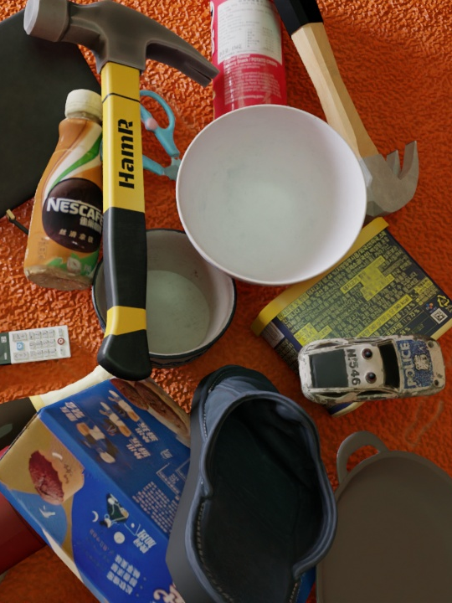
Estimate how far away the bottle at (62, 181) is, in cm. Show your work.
Opposite edges: (88, 89), (57, 289)
Actual size ≈ 16.8 cm
Size in the image = √((88 − 57)² + (289 − 89)²) = 202 px
Focal length ≈ 770 px
Distance = focal length × actual size / size in the image = 770 × 16.8 / 202 = 64.0 cm
